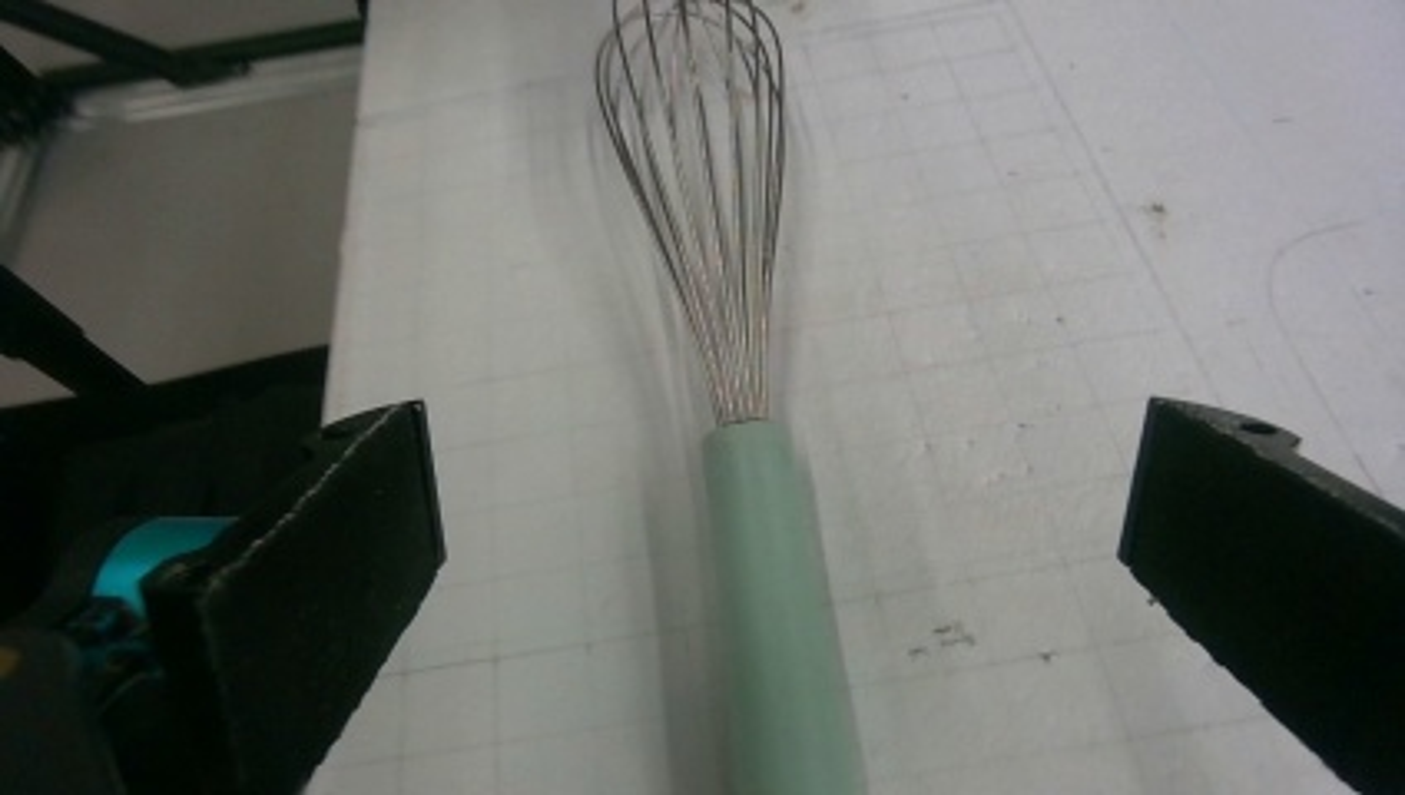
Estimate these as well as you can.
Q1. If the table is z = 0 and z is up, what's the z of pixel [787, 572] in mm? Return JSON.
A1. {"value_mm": 20}

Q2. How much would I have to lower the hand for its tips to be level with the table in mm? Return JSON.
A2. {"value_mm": 80}

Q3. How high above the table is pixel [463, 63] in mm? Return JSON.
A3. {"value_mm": 0}

